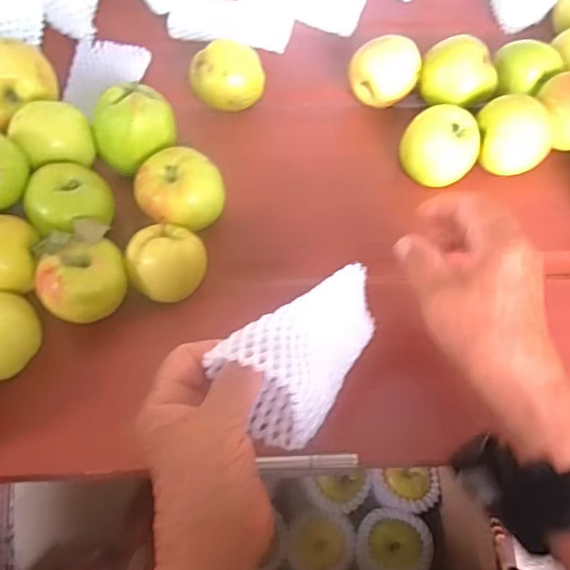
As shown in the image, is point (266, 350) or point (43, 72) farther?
point (43, 72)

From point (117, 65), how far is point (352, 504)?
1.669 ft

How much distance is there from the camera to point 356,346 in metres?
0.341

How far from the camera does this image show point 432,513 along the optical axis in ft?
1.975

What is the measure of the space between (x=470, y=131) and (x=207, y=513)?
36.1cm

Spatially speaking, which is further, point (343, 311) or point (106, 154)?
point (106, 154)

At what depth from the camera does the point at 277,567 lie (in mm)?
593

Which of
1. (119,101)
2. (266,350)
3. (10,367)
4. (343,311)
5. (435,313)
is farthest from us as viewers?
(119,101)

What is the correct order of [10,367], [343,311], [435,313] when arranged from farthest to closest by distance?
[10,367], [343,311], [435,313]

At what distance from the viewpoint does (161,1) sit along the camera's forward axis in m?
0.560

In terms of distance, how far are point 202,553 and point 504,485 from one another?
6.99 inches

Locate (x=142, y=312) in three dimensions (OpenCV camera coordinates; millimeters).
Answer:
(-117, 23, 456)

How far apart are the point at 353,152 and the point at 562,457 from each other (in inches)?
13.81

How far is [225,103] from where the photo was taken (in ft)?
1.618

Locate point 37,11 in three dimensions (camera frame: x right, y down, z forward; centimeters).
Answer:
(-22.9, -25.2, 51.2)

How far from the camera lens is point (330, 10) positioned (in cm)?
57.4

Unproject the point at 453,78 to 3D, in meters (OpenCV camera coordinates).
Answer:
(0.147, -0.181, 0.484)

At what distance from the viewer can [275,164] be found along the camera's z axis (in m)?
0.529

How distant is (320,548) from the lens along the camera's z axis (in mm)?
599

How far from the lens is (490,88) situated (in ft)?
1.616

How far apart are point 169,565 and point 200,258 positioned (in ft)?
0.726

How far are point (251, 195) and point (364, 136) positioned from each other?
0.125 m

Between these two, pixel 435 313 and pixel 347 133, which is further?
pixel 347 133
